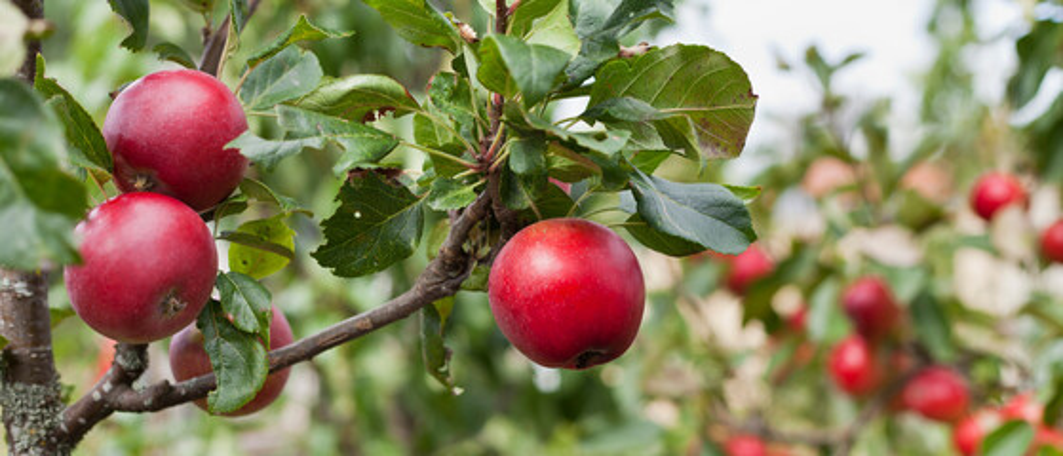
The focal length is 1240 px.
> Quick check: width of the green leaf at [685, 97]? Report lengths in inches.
1.9 in
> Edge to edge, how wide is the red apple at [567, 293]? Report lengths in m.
0.071 m
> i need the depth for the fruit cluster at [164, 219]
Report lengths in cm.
52.4 cm
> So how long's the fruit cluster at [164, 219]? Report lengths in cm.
14.7 cm
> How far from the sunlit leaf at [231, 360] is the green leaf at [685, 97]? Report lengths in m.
0.239 m
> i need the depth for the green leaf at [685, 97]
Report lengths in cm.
57.1 cm
